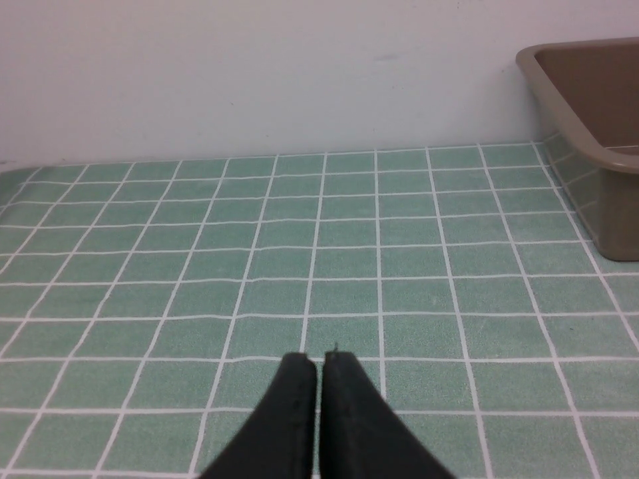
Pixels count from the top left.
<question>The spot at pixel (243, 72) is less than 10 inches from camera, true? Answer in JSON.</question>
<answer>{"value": false}</answer>
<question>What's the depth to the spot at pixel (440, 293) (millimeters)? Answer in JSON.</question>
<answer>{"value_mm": 395}</answer>
